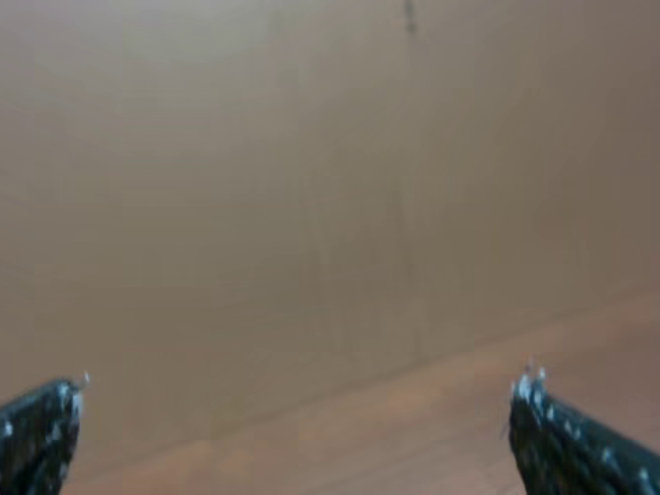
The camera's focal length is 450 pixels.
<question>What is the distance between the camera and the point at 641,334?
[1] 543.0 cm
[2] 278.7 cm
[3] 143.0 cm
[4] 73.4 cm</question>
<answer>[4] 73.4 cm</answer>
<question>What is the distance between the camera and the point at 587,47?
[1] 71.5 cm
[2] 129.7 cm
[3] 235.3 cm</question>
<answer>[1] 71.5 cm</answer>
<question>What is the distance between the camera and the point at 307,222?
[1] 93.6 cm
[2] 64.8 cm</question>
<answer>[2] 64.8 cm</answer>
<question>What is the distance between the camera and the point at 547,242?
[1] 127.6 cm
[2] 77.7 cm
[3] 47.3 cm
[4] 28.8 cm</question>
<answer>[2] 77.7 cm</answer>
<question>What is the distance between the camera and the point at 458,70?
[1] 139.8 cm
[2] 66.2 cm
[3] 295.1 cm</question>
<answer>[2] 66.2 cm</answer>
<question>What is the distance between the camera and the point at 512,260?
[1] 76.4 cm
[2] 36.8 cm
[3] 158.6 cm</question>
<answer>[1] 76.4 cm</answer>
